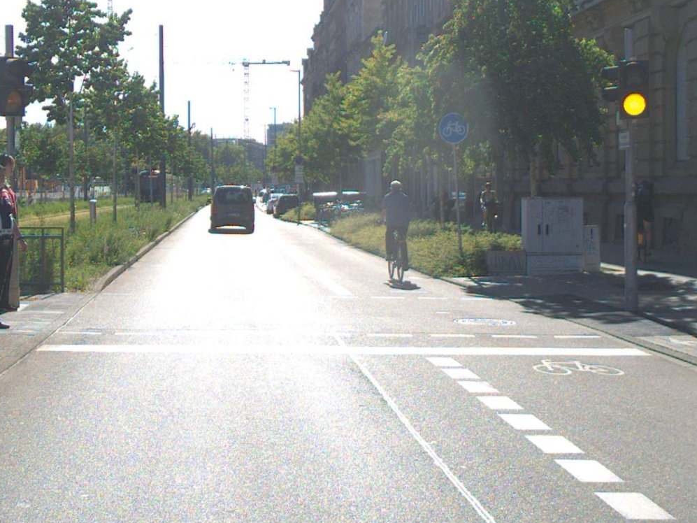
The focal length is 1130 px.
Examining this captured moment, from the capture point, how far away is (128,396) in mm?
8547

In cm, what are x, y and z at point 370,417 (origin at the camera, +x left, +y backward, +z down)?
(-15, -775, 100)

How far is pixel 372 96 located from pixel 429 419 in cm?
3733

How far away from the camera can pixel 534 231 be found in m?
22.7

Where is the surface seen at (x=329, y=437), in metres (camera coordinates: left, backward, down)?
(0.12, -7.12, 1.04)

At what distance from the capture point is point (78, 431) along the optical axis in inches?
278

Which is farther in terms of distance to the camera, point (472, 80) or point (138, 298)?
point (472, 80)

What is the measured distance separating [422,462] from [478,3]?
59.2 feet

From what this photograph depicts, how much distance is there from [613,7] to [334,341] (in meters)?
21.8

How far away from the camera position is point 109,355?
418 inches

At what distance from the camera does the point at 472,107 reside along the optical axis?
76.1ft

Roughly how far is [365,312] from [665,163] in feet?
50.4

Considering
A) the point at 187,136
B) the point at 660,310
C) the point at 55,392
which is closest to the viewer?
the point at 55,392

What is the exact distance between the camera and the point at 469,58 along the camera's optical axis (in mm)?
25014

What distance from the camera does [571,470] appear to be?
21.6ft

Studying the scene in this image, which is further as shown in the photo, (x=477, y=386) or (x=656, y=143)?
(x=656, y=143)

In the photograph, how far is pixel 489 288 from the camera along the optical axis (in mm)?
19238

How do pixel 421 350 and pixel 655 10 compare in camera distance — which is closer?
pixel 421 350

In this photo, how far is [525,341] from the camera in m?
12.3

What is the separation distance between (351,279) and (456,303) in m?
4.63

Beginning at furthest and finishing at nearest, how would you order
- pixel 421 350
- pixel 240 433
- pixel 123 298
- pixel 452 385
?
pixel 123 298 > pixel 421 350 > pixel 452 385 > pixel 240 433

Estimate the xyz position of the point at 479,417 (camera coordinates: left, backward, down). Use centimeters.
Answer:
(-89, -796, 102)

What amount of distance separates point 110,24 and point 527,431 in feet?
59.3
